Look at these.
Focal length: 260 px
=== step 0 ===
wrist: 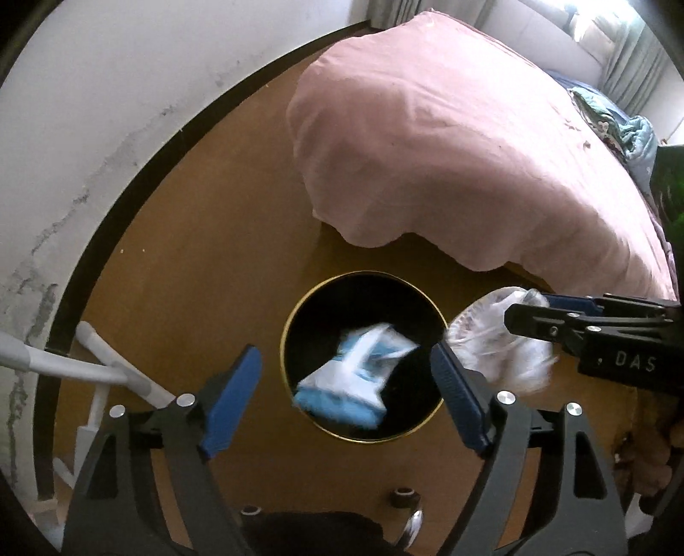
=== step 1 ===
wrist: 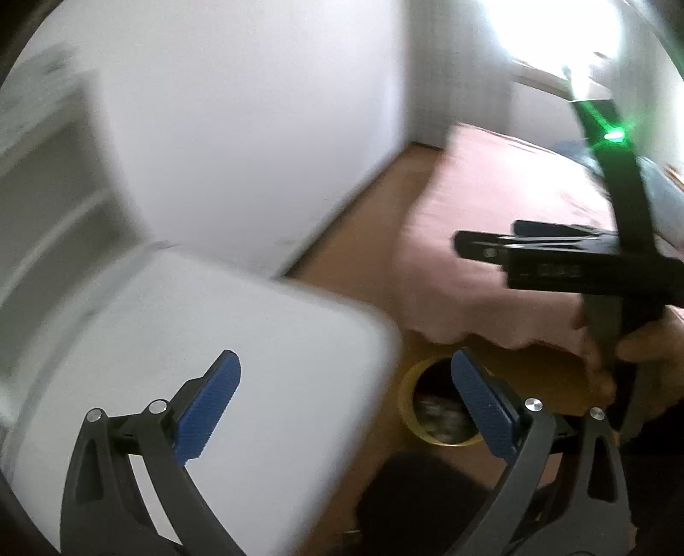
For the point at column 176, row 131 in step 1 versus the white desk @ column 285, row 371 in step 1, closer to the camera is the white desk @ column 285, row 371 in step 1.
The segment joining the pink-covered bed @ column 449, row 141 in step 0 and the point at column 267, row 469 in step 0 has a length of 679 mm.
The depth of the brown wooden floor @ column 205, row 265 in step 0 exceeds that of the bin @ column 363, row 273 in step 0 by 218 mm.
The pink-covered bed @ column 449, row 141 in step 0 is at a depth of 277 mm.
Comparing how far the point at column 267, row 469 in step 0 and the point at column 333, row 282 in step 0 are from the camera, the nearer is the point at column 333, row 282 in step 0.
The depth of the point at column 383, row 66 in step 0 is 324 mm.
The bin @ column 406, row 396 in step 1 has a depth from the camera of 544 mm.
